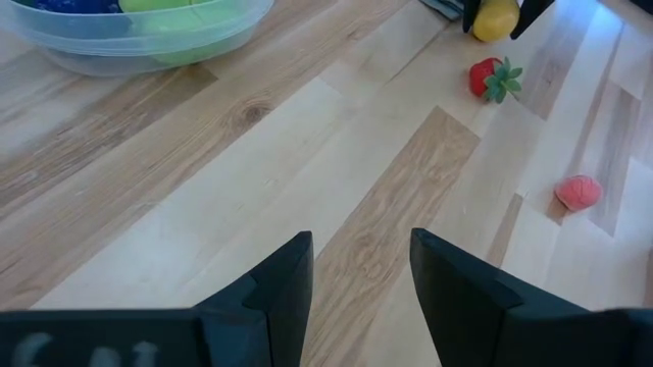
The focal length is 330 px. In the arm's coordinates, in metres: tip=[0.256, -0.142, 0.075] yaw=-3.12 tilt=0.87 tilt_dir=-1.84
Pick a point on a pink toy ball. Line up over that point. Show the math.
Pink toy ball: pixel (579, 190)
Spot straight below the gripper: (299, 288)
Offset right in the image: about 0.212 m
Offset up in the image: about 0.079 m
Image right, in the arm's axes = (cos(yaw), sin(yaw)) = (cos(-3.12), sin(-3.12)) = (-1.000, -0.022)
Image up, in the arm's axes = (-sin(yaw), cos(yaw)) = (0.022, -1.000)
Move = offset right * image right + offset up * image up = 0.212 * (-1.000, -0.022) + 0.079 * (0.022, -1.000) = (-0.210, -0.084) m
New position = tip + move = (0.256, -0.142) + (-0.210, -0.084) = (0.046, -0.226) m
Distance to move = sqrt((-0.210)^2 + (-0.084)^2) = 0.226 m
Lined up before the move (within 0.02 m)? 0.226 >= 0.02, so no
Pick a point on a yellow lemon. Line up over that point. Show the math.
Yellow lemon: pixel (497, 16)
Spot straight below the gripper: (299, 288)
Offset right in the image: about 0.166 m
Offset up in the image: about 0.242 m
Image right, in the arm's axes = (cos(yaw), sin(yaw)) = (cos(-3.12), sin(-3.12)) = (-1.000, -0.022)
Image up, in the arm's axes = (-sin(yaw), cos(yaw)) = (0.022, -1.000)
Move = offset right * image right + offset up * image up = 0.166 * (-1.000, -0.022) + 0.242 * (0.022, -1.000) = (-0.161, -0.246) m
New position = tip + move = (0.256, -0.142) + (-0.161, -0.246) = (0.095, -0.388) m
Distance to move = sqrt((-0.161)^2 + (-0.246)^2) = 0.294 m
Lined up before the move (within 0.02 m)? 0.294 >= 0.02, so no
